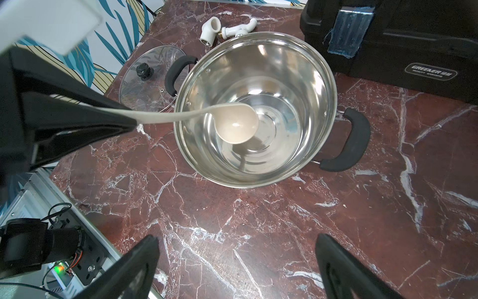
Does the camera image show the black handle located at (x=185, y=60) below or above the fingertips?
above
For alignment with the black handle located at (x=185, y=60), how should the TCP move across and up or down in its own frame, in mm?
left 100 millimeters / up 82 millimeters
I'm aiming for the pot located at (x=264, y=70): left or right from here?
right
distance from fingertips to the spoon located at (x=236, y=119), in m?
0.244 meters
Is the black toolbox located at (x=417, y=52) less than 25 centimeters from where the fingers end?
no
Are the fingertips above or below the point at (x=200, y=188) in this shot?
below
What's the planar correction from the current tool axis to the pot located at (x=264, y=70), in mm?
right 57 millimeters / up 66 millimeters
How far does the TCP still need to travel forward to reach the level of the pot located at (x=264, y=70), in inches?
11.9 inches
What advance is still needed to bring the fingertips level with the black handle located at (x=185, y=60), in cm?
29.9 centimeters
